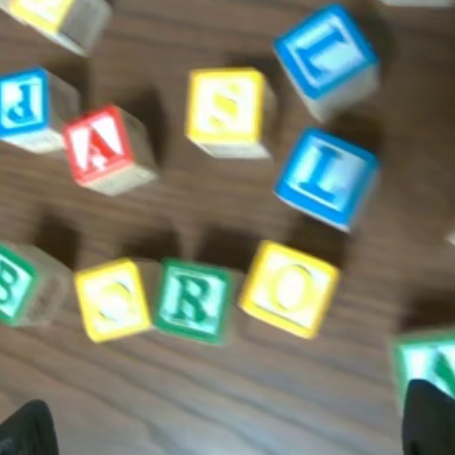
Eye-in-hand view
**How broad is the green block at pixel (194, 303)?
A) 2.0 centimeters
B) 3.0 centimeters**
B)

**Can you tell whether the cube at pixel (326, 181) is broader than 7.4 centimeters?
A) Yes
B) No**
B)

